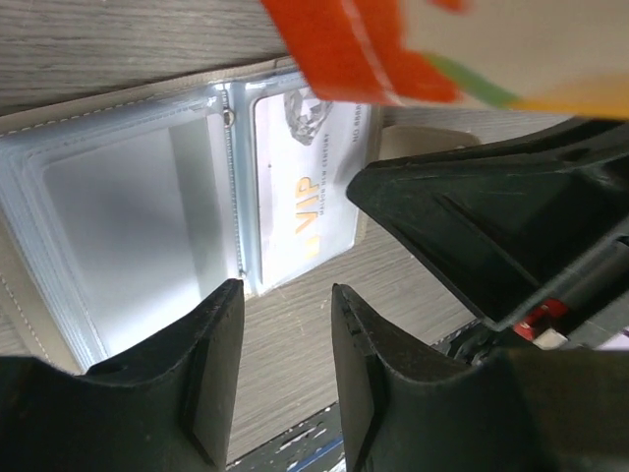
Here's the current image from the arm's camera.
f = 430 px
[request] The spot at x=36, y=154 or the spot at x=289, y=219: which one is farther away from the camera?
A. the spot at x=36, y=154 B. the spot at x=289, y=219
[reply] B
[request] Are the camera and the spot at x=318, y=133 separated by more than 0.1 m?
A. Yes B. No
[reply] A
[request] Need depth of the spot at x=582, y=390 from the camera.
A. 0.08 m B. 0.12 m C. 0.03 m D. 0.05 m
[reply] C
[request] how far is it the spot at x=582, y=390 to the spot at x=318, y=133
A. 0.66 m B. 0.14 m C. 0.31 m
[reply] B
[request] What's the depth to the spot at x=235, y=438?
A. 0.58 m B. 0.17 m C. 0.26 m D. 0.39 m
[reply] C
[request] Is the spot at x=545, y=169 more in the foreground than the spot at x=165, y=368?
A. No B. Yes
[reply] A
